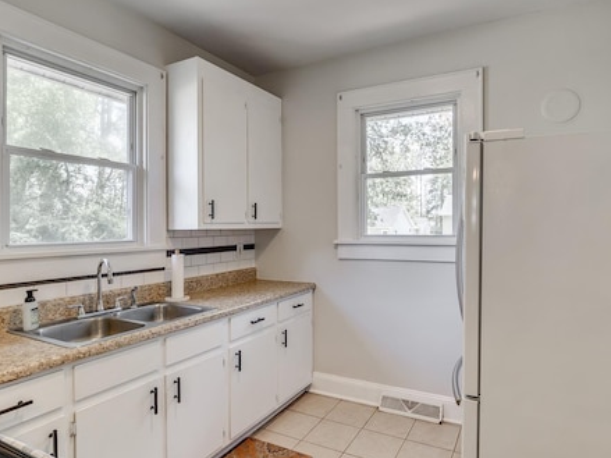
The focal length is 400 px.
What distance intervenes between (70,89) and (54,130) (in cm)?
25

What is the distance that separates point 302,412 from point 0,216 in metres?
2.16

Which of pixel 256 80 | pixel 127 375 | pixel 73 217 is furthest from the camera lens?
pixel 256 80

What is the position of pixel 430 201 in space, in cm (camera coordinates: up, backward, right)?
(20, -277, 88)

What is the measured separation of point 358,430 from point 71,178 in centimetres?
228

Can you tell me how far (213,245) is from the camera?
3.03m

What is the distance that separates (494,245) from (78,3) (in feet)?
7.86

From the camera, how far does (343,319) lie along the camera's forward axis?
3073 millimetres

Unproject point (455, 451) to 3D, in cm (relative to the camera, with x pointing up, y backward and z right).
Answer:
(-130, -231, 88)

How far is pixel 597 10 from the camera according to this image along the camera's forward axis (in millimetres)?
2227

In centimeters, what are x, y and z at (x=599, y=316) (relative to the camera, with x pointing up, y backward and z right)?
(-26, -117, 89)

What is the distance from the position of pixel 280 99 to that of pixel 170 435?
2.49 meters

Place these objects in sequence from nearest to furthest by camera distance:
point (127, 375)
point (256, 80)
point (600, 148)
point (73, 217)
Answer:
point (600, 148), point (127, 375), point (73, 217), point (256, 80)

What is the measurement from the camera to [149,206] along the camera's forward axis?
255cm

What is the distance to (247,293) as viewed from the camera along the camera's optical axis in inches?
110

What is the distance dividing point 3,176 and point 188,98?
108 cm

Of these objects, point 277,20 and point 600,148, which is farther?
point 277,20

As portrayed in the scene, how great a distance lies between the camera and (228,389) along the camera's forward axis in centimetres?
229

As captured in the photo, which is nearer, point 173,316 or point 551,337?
point 551,337

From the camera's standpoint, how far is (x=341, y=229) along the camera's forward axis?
3.03m

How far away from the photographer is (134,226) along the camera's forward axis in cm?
251

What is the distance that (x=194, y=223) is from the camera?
99.3 inches

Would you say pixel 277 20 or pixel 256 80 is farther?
pixel 256 80
